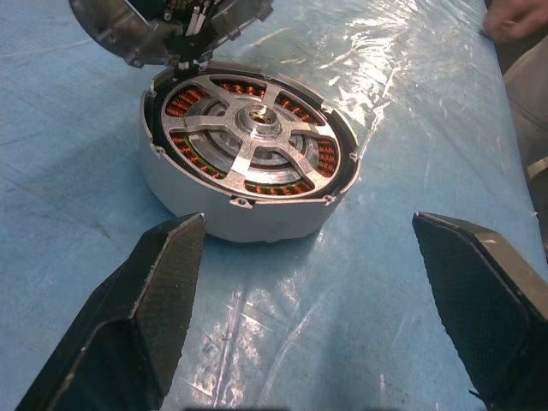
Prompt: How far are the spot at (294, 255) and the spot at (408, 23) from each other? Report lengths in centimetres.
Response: The distance is about 42.9 centimetres.

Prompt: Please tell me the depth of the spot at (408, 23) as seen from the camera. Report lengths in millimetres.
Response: 440 millimetres.

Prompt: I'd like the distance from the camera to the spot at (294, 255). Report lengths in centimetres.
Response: I'd say 14.4 centimetres.

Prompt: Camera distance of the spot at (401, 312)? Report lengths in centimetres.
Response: That's 14.1 centimetres.

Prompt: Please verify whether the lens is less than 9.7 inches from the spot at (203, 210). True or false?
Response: true

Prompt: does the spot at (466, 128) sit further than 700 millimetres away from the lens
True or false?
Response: false

